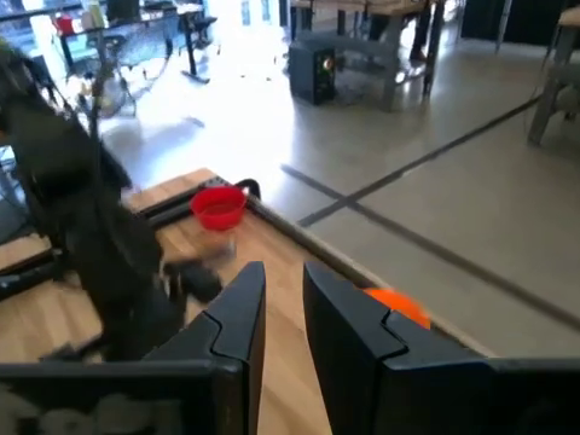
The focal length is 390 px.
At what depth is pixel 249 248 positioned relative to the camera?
78.1cm

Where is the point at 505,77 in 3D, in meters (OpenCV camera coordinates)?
(2.161, -1.406, 4.137)

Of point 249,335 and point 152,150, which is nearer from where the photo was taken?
point 249,335

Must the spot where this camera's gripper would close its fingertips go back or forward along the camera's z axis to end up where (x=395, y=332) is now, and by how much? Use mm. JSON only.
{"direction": "back", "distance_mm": 40}

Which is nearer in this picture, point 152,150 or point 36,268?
point 36,268

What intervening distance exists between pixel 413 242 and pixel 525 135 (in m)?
1.600

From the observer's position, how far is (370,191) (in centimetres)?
254.8

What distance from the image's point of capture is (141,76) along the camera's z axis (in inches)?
184.04

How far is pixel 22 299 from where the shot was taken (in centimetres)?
67.9

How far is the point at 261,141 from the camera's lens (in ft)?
10.616

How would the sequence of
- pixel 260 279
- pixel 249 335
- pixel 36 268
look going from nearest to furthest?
1. pixel 249 335
2. pixel 260 279
3. pixel 36 268

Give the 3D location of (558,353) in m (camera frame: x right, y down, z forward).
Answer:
(1.004, 0.510, 1.566)

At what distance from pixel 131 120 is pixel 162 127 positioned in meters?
0.473

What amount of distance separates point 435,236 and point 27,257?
1.919 meters

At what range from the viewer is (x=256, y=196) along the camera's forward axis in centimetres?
93.6

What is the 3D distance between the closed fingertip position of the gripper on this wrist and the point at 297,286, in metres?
0.589

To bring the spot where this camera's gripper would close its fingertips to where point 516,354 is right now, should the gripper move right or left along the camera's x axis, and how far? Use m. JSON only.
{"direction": "right", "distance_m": 0.852}

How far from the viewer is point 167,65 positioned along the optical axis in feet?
16.422

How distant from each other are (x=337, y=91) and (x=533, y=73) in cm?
203.5

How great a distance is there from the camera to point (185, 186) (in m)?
0.956

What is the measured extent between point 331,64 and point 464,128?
1.323m

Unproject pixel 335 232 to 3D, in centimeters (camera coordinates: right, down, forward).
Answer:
(24.5, 8.3, 221.7)

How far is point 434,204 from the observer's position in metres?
2.405

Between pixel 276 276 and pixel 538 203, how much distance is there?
2.188 m

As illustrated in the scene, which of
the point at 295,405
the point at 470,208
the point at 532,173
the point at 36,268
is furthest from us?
the point at 532,173

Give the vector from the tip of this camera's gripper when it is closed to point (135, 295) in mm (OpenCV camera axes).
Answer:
(-130, 47, 210)

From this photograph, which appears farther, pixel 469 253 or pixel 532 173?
pixel 532 173
